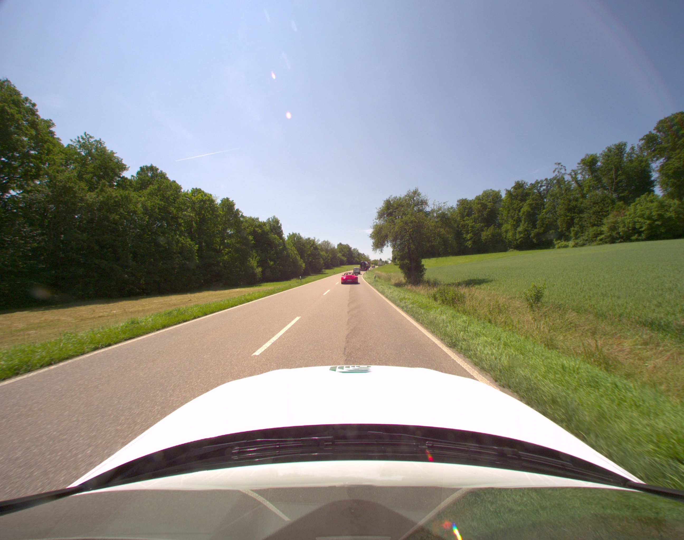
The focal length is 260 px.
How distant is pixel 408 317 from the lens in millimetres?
8139

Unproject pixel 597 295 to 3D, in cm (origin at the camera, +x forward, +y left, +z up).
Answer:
(1299, -1271, -133)

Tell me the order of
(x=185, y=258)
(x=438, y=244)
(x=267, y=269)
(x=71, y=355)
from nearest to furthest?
(x=71, y=355), (x=438, y=244), (x=185, y=258), (x=267, y=269)

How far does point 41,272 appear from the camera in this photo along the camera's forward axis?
87.3 feet

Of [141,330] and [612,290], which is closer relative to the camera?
[141,330]

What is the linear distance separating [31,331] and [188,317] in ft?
34.7

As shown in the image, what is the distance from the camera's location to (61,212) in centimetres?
2806

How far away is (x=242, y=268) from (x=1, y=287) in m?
32.4

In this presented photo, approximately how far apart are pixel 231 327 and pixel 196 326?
118 centimetres

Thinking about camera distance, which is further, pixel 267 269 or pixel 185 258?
pixel 267 269

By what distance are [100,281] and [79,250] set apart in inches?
165

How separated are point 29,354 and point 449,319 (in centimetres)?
919

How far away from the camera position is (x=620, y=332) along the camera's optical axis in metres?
7.99

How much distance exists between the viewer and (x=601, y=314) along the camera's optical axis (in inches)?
431

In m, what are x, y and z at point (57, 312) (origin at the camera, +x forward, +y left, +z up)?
(19.88, 22.44, -3.40)

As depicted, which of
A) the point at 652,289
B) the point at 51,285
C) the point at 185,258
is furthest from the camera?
the point at 185,258

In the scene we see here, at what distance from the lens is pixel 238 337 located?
610 centimetres

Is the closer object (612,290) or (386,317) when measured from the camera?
(386,317)

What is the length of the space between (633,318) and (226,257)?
54.8 metres

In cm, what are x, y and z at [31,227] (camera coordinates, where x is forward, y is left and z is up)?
(2738, 3375, 430)

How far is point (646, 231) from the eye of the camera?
232ft

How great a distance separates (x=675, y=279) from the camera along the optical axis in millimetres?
13083

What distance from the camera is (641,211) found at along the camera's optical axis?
233ft
